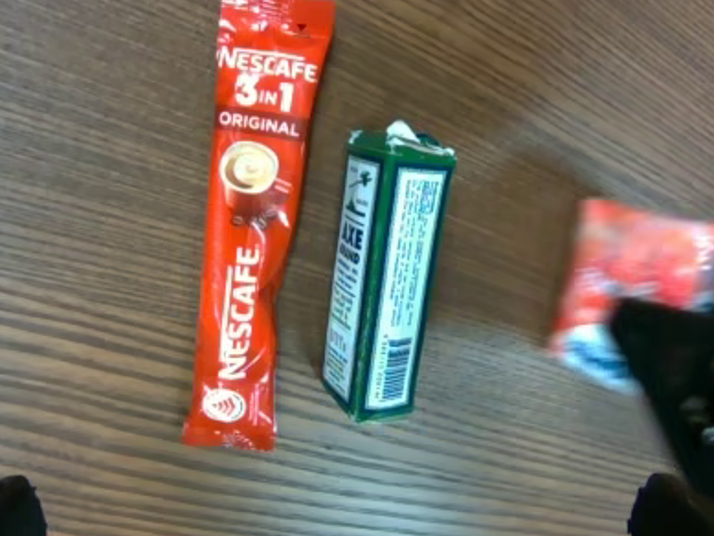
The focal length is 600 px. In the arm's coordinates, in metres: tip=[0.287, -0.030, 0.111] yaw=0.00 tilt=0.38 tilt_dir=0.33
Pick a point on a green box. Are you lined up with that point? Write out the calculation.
Green box: at (399, 169)
Where the gripper would land: (215, 288)
Error right in the picture ≈ 0.053 m
Error up in the picture ≈ 0.040 m
Picture right, in the arm's axes = (cos(yaw), sin(yaw)) = (cos(0.00), sin(0.00)) = (1.000, 0.000)
Picture up, in the arm's axes = (-sin(yaw), cos(yaw)) = (0.000, 1.000)
Move = error right · picture right + error up · picture up = 0.053 · (1.000, 0.000) + 0.040 · (0.000, 1.000) = (0.053, 0.040) m
Goal = tip + move = (0.287, -0.030) + (0.053, 0.040) = (0.340, 0.010) m
Length of the move = √(0.053² + 0.040²) = 0.066 m
Lined up (within 0.02 m)? 0.066 ≥ 0.02, so no
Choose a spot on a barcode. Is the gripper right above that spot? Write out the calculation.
Barcode: at (399, 349)
Where the gripper would land: (215, 288)
Error right in the picture ≈ 0.057 m
Error up in the picture ≈ -0.021 m
Picture right, in the arm's axes = (cos(yaw), sin(yaw)) = (cos(0.00), sin(0.00)) = (1.000, 0.000)
Picture up, in the arm's axes = (-sin(yaw), cos(yaw)) = (0.000, 1.000)
Move = error right · picture right + error up · picture up = 0.057 · (1.000, 0.000) + (-0.021) · (0.000, 1.000) = (0.057, -0.021) m
Goal = tip + move = (0.287, -0.030) + (0.057, -0.021) = (0.344, -0.051) m
Length of the move = √(0.057² + (-0.021)²) = 0.061 m
Lined up (within 0.02 m)? 0.061 ≥ 0.02, so no
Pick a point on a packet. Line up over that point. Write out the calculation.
Packet: at (276, 22)
Where the gripper would land: (215, 288)
Error right in the picture ≈ 0.022 m
Error up in the picture ≈ 0.082 m
Picture right, in the arm's axes = (cos(yaw), sin(yaw)) = (cos(0.00), sin(0.00)) = (1.000, 0.000)
Picture up, in the arm's axes = (-sin(yaw), cos(yaw)) = (0.000, 1.000)
Move = error right · picture right + error up · picture up = 0.022 · (1.000, 0.000) + 0.082 · (0.000, 1.000) = (0.022, 0.082) m
Goal = tip + move = (0.287, -0.030) + (0.022, 0.082) = (0.309, 0.052) m
Length of the move = √(0.022² + 0.082²) = 0.085 m
Lined up already (within 0.02 m)? 0.085 ≥ 0.02, so no
